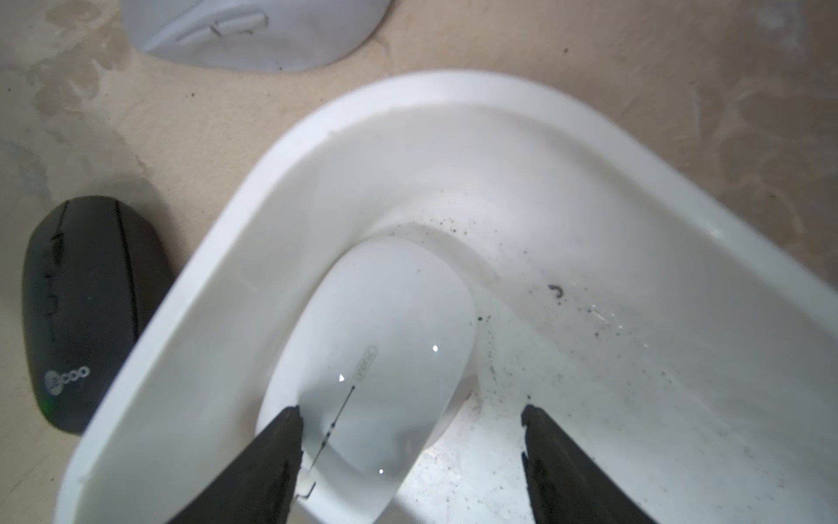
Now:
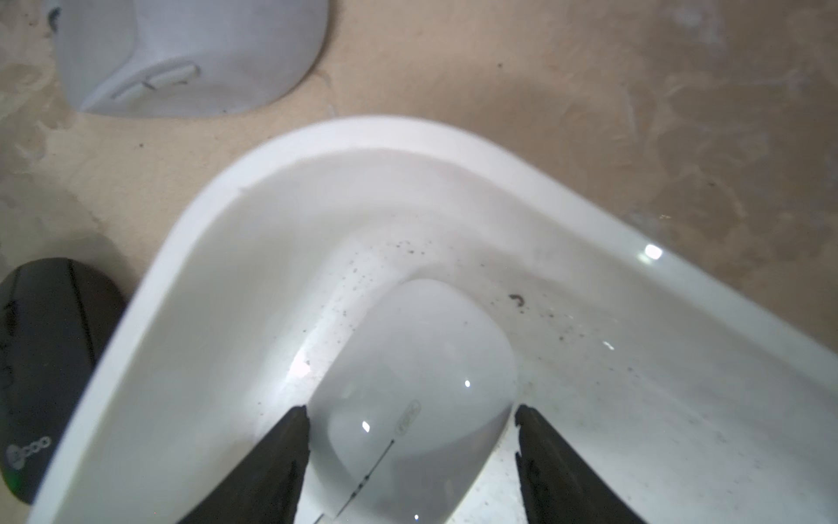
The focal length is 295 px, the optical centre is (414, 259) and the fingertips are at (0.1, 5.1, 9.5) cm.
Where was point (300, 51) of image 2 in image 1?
[367, 13]
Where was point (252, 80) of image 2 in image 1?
[315, 38]
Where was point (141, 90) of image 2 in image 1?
[207, 35]
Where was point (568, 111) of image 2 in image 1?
[631, 105]
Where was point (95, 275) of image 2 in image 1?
[138, 218]
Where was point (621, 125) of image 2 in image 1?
[684, 126]
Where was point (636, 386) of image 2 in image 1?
[668, 391]
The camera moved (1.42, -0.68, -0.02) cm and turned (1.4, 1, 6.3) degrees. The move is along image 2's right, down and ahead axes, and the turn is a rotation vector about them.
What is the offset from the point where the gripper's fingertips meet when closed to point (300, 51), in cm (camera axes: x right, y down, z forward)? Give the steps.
Match in image 1: (367, 13)
Lens distortion: small
With the camera's turn undone = (367, 13) rotated by (-1.4, -1, -6.3) degrees = (337, 31)
Parallax in x = 337 - 300 = 37 px
Pixels from centre = 337 - 414 = -77 px
Depth = (focal length * move right - pixels from centre * move ahead) / parallax = (295 * 1.42 - (-77) * (-0.02)) / 37 = (418.9 - 1.54) / 37 = 417.36 / 37 = 11.3 cm
Right of the camera: about -4.4 cm
Down from the camera: about -7.4 cm
From the fingertips = (right, down, depth) - fingertips = (-4.4, -7.4, 11.3) - (0.1, 5.1, 9.5) = (-4.5, -12.5, 1.8) cm
Would closing now pinch that exact spot? no
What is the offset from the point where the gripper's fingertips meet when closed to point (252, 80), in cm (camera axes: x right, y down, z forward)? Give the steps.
Match in image 1: (315, 38)
Lens distortion: small
With the camera's turn undone = (315, 38) rotated by (-1.4, -1, -6.3) degrees = (288, 60)
Parallax in x = 288 - 252 = 36 px
Pixels from centre = 288 - 414 = -126 px
Depth = (focal length * move right - pixels from centre * move ahead) / parallax = (295 * 1.42 - (-126) * (-0.02)) / 36 = (418.9 - 2.52) / 36 = 416.38 / 36 = 11.6 cm
Right of the camera: about -6.4 cm
Down from the camera: about -6.6 cm
From the fingertips = (right, down, depth) - fingertips = (-6.4, -6.6, 11.6) - (0.1, 5.1, 9.5) = (-6.5, -11.7, 2.1) cm
Would closing now pinch that exact spot? no
